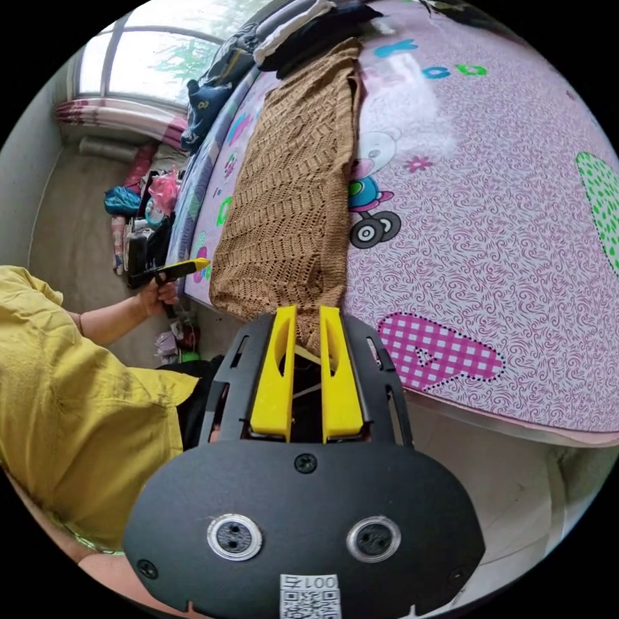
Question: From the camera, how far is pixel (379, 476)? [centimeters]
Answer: 4.0 cm

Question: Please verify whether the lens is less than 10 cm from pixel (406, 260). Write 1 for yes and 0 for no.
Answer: 0

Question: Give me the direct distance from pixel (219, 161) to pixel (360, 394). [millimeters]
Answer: 1300 mm

